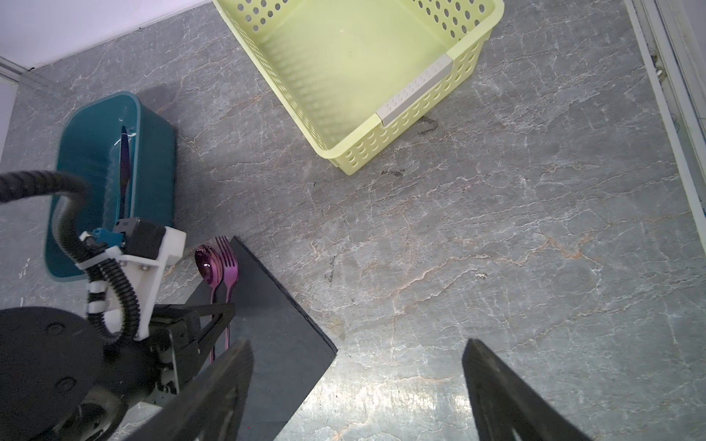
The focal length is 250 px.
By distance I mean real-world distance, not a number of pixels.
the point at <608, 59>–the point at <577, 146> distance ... 10 cm
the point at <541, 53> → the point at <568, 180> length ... 14 cm
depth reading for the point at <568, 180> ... 25 cm
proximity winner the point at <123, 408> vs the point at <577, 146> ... The point at <123, 408>
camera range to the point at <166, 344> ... 20 cm
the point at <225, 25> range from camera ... 42 cm
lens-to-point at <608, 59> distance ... 26 cm
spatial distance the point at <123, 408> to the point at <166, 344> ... 4 cm
